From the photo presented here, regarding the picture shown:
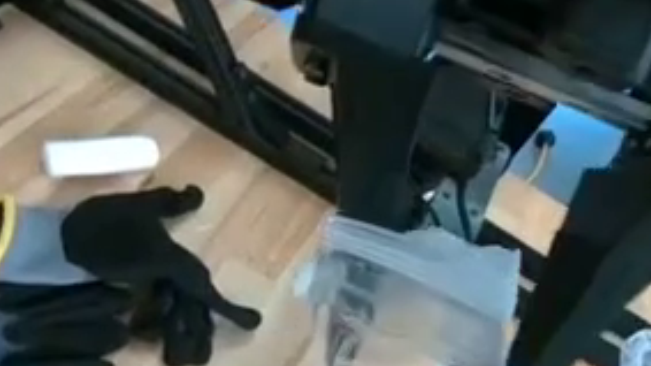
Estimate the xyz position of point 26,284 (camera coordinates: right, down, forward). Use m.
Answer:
(-0.180, 0.063, 0.475)

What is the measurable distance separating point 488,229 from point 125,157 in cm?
32.9

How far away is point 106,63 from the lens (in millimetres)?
669

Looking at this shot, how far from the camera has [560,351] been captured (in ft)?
0.538

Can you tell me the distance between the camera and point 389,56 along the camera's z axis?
14.6cm

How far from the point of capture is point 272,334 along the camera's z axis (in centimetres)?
54.4

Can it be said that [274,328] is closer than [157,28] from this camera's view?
Yes

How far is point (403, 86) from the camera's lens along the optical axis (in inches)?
5.85

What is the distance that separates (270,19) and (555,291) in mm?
666

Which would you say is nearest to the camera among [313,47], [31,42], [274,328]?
[313,47]

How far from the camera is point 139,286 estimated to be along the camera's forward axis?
50.5 centimetres

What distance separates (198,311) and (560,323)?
379mm

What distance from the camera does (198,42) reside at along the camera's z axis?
62.0cm

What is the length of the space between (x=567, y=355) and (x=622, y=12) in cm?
7.7

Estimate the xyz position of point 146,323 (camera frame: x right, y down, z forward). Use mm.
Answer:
(-116, 94, 503)

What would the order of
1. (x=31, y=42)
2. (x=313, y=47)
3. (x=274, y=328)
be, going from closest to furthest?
(x=313, y=47)
(x=274, y=328)
(x=31, y=42)

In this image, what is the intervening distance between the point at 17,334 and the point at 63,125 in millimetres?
199

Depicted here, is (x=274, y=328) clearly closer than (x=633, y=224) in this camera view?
No

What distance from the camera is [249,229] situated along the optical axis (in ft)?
1.980

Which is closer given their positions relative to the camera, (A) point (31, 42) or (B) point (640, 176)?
(B) point (640, 176)

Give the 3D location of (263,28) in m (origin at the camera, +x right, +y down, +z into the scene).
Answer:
(-0.059, -0.154, 0.791)

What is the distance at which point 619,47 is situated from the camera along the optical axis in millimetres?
139

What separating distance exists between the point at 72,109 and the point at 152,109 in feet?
0.207
